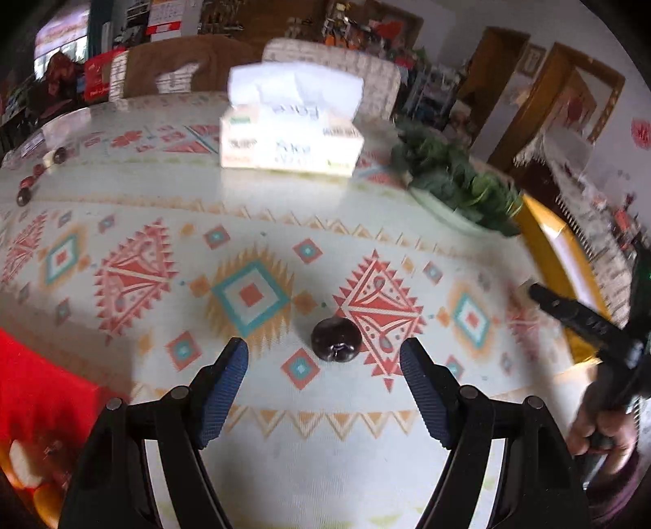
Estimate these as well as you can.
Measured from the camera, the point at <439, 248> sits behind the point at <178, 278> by 85 mm.
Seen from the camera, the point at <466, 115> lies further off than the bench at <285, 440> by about 2371 mm.
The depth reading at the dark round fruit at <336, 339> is 132 mm.
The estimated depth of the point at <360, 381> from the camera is 144 mm.
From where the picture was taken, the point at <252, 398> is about 123 mm away.
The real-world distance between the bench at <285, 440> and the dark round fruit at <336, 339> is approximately 65 mm.
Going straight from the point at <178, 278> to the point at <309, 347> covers 101 mm.
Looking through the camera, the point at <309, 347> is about 149 mm away.
